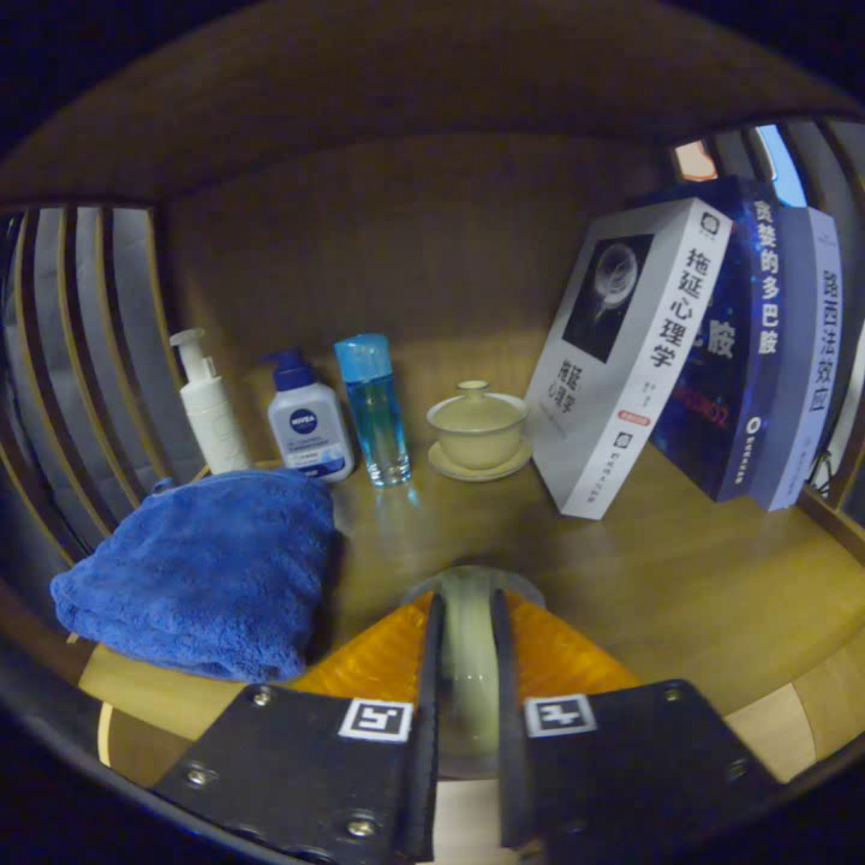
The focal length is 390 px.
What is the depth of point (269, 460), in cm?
39.3
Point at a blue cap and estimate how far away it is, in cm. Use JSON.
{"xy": [362, 352], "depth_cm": 26.4}
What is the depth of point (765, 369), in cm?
19.8
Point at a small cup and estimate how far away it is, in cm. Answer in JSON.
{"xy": [475, 418], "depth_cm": 28.9}
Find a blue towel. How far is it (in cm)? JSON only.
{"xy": [191, 592], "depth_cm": 14.0}
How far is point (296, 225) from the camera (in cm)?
28.1
